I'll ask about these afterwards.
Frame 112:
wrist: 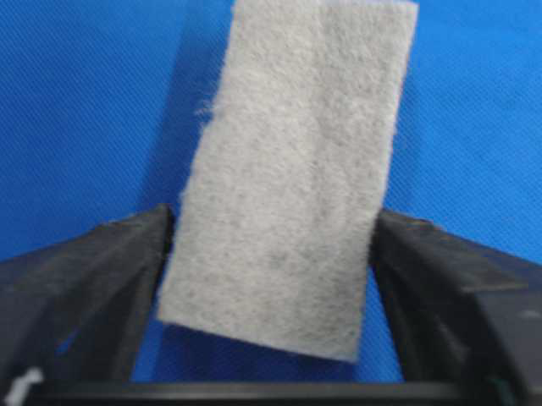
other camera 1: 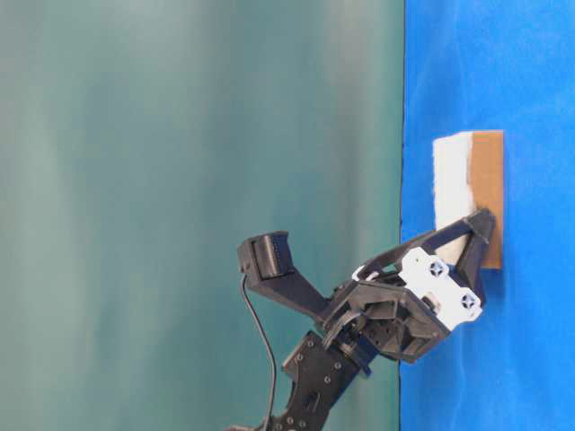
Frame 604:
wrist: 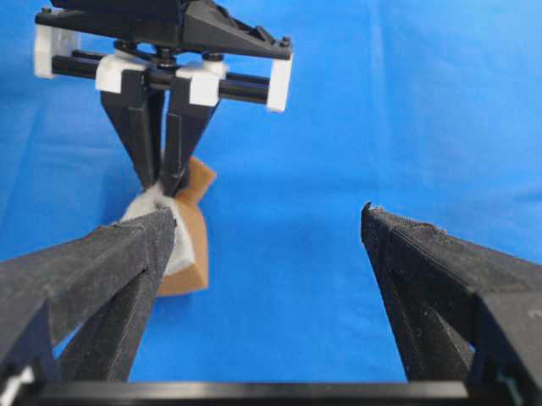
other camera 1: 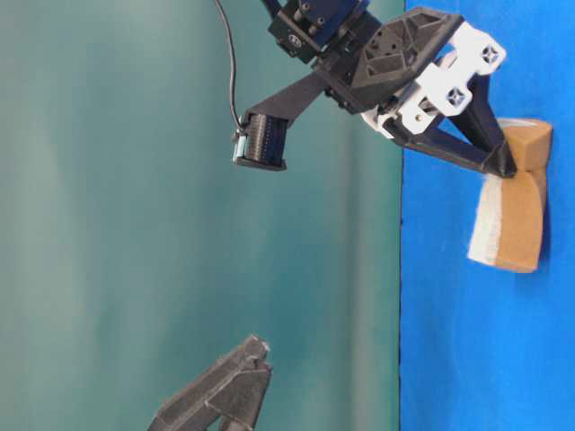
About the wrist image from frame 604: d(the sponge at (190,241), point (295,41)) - 24.0 centimeters
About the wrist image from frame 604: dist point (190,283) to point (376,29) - 29.9 centimeters
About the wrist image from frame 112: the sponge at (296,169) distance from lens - 13.4 centimeters
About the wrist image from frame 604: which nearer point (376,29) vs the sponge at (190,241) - the sponge at (190,241)
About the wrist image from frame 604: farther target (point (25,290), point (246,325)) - point (246,325)
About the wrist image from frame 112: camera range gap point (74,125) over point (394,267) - 4.7 centimeters
